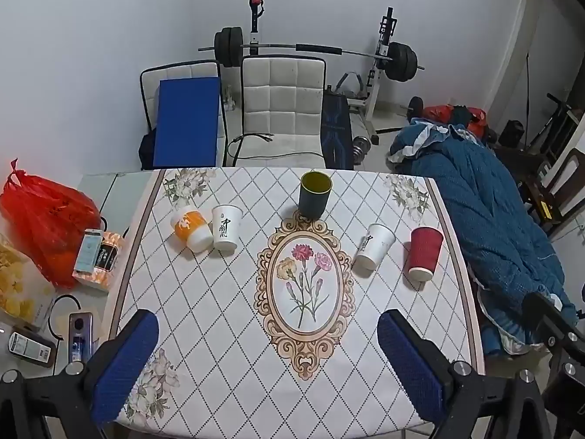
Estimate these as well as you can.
Sweeping a sheet leftward across the whole view, which ends up covered last: the orange-and-white cup at (188, 222) or the white cup at (379, 238)? -> The orange-and-white cup
Suppose the dark green cup at (316, 185) slid a tiny bit right within the picture. Would its on-screen distance from the orange-and-white cup at (188, 222) grow? -> Yes
